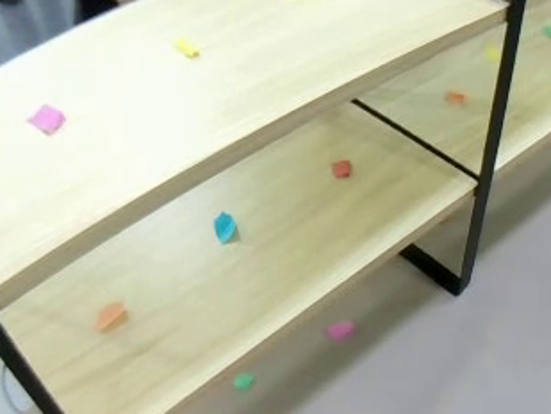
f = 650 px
Using depth, how far is pixel (295, 100) from the table at (493, 391), in m? 0.384
I'd like the distance from the camera to the table at (493, 391). Measure in m. 0.585
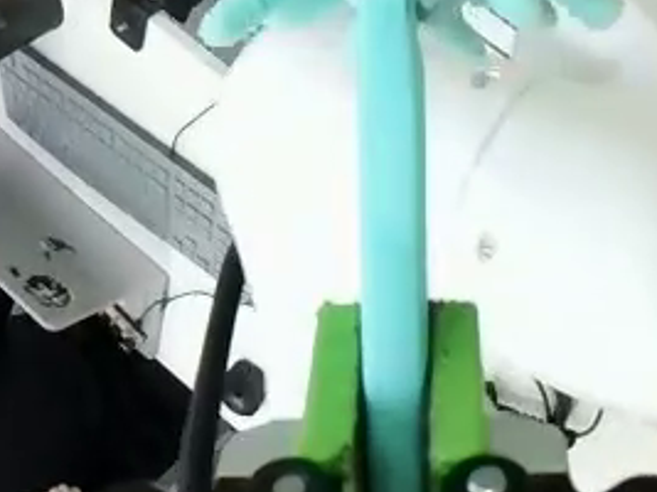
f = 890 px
Using depth, how far is pixel (478, 261) from pixel (493, 247), in m? 0.007
I'd like the distance from the camera to pixel (478, 261). Measure in m. 0.291
